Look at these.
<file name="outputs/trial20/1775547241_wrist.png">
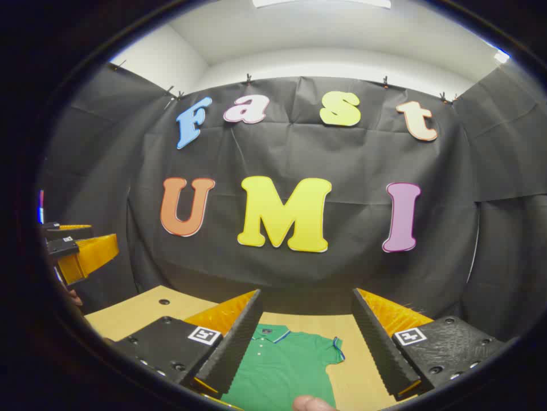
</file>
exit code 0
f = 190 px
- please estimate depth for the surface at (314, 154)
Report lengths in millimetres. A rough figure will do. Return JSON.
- {"result_mm": 735}
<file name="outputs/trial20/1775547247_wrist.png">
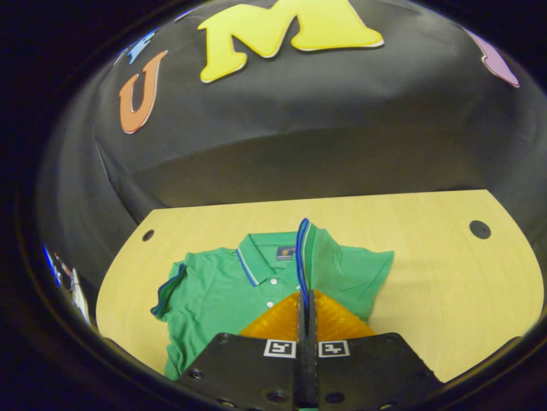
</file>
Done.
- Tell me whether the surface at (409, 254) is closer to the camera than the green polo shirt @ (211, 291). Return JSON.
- {"result": true}
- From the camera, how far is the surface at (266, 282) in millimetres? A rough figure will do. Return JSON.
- {"result_mm": 260}
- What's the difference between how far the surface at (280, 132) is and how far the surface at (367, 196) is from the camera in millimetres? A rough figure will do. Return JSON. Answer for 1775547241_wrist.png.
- {"result_mm": 149}
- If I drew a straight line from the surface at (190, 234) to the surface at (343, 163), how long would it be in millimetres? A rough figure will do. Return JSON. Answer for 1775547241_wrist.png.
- {"result_mm": 752}
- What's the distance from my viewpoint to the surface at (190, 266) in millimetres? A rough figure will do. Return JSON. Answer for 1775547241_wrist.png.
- {"result_mm": 738}
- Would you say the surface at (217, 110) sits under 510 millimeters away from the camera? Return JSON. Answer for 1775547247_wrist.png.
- {"result": true}
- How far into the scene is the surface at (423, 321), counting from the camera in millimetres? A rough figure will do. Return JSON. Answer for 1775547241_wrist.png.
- {"result_mm": 57}
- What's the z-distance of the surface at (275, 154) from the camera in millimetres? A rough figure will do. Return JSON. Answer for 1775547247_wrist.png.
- {"result_mm": 345}
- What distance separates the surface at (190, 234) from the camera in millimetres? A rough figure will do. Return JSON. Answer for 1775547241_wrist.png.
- {"result_mm": 759}
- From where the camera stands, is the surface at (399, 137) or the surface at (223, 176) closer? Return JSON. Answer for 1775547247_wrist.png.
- {"result": "surface at (399, 137)"}
